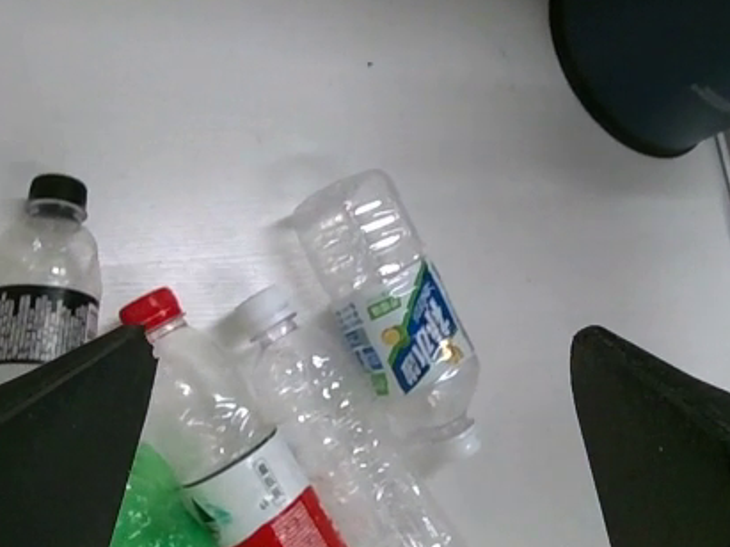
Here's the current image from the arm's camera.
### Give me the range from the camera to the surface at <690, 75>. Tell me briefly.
The surface at <690, 75> appears at a camera distance of 22.3 in.

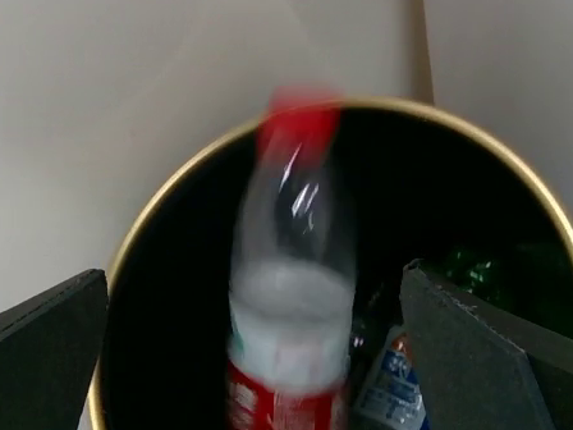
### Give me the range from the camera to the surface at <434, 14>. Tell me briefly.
The surface at <434, 14> appears at a camera distance of 13.0 in.

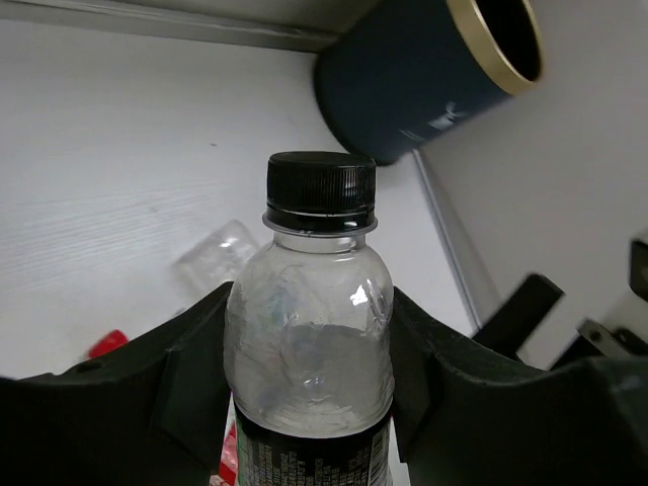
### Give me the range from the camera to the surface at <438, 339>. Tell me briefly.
The surface at <438, 339> appears at a camera distance of 3.5 in.

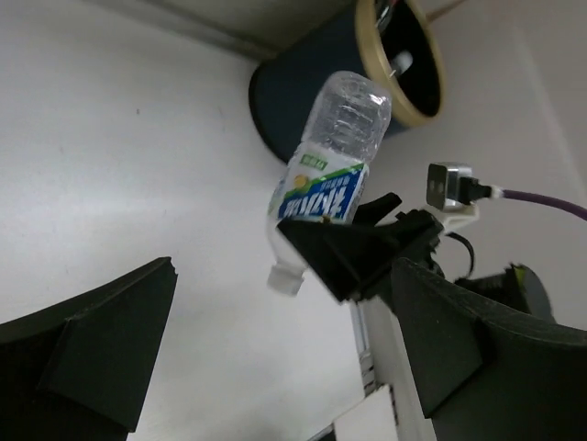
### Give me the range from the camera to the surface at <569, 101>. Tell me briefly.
The surface at <569, 101> appears at a camera distance of 22.7 in.

